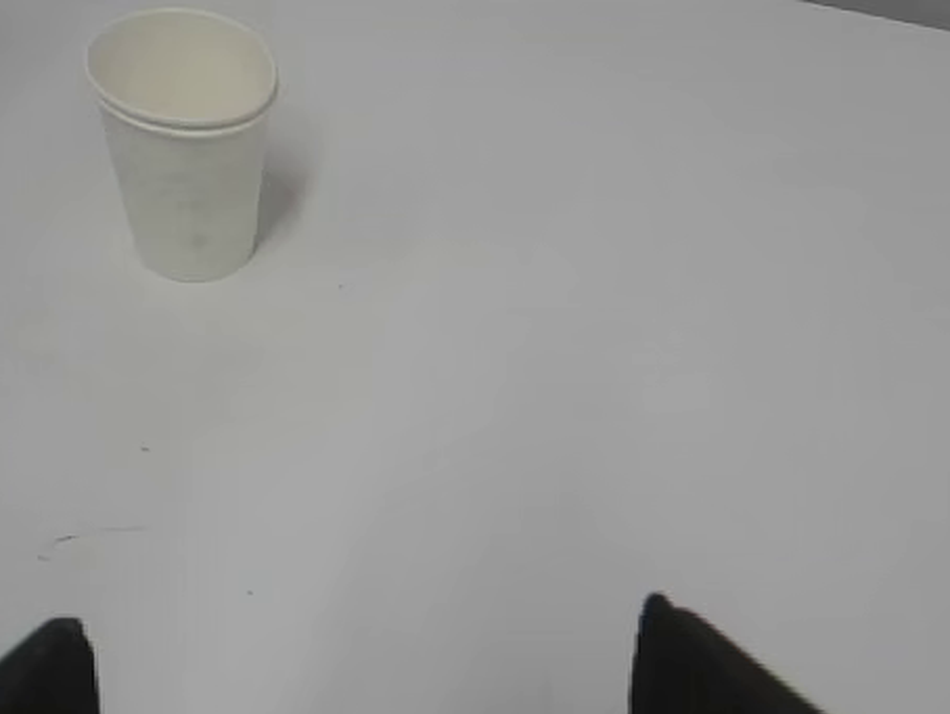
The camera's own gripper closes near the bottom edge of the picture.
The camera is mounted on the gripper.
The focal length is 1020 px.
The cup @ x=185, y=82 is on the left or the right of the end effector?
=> left
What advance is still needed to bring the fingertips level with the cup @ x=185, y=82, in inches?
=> 14.0
